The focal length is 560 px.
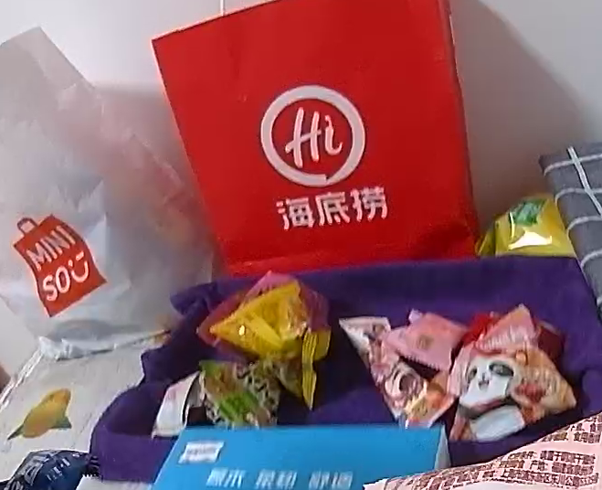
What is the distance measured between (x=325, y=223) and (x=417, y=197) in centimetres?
8.2

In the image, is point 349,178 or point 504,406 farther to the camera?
point 349,178

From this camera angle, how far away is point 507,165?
1.731 ft

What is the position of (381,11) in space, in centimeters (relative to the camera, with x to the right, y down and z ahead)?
(4.9, -17.5, 39.1)

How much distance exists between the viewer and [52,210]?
0.480 metres

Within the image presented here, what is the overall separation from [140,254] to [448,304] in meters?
0.280

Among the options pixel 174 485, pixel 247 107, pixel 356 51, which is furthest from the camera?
pixel 247 107

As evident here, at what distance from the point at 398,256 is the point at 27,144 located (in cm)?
33.9

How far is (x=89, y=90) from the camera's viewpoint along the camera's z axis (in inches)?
19.50

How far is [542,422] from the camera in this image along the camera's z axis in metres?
0.272

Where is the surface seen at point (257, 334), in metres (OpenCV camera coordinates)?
(-0.029, 0.057, 0.368)

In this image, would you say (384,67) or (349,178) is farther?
(349,178)

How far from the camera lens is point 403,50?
0.399m

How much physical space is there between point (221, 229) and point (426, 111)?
0.683ft

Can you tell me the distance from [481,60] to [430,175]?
0.483 feet

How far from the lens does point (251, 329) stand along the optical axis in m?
0.372

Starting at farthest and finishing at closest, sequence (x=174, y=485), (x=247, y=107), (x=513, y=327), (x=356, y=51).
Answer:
(x=247, y=107) → (x=356, y=51) → (x=513, y=327) → (x=174, y=485)

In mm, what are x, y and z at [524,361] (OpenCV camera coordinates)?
(126, 64, 296)

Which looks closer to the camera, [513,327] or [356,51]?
[513,327]

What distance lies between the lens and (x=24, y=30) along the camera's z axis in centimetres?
57.1

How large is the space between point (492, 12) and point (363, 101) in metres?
0.167

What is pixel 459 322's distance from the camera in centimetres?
42.1

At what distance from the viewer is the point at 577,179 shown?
1.468 feet
